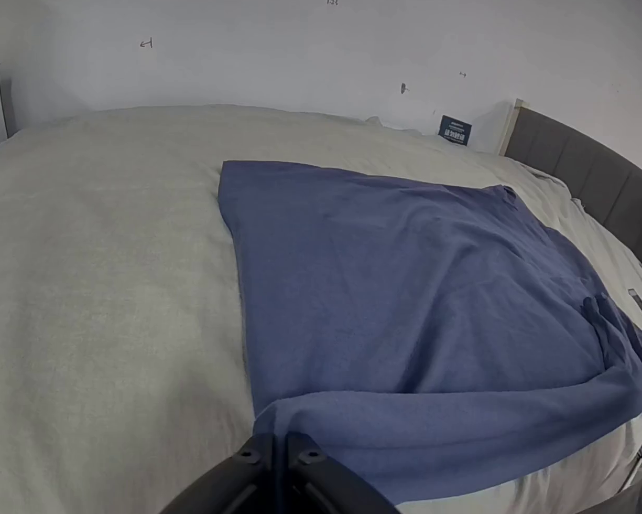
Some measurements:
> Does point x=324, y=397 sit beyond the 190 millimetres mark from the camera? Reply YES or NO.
NO.
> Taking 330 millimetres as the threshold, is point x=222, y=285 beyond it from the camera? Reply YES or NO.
NO.
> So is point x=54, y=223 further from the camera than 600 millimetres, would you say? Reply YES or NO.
NO.
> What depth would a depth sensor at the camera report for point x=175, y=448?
113 millimetres.
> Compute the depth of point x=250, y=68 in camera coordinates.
942 millimetres.
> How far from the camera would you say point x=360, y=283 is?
229 millimetres.
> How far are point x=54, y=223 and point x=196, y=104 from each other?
921 millimetres.
